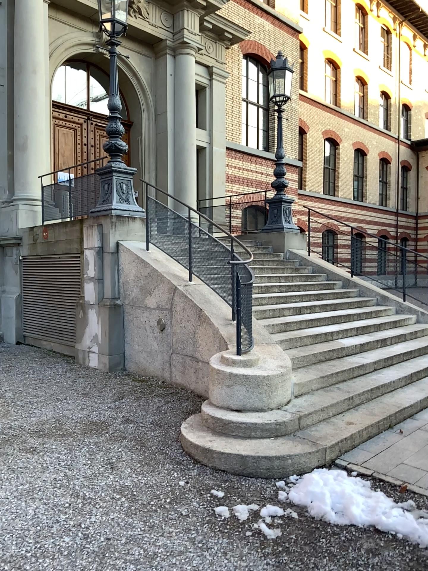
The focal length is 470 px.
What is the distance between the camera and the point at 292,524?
2.97 m

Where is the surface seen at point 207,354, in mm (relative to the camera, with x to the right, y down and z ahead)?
(-59, 767, 4797)

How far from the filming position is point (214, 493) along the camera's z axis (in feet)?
10.9

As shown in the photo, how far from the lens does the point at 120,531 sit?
283cm

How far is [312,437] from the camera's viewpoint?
3996 millimetres

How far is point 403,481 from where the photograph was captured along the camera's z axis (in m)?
3.51

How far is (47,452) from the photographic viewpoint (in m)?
3.85

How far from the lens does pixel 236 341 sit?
15.3 feet

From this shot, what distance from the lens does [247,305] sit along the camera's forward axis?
15.6 feet

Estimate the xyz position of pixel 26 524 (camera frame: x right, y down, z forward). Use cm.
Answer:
(-114, 150, 288)

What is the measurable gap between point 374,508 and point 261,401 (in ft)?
4.38

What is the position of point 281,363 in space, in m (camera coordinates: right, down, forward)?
(0.65, 0.80, 4.49)

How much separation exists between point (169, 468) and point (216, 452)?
0.38 m

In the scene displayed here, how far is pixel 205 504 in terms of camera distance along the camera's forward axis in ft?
10.4
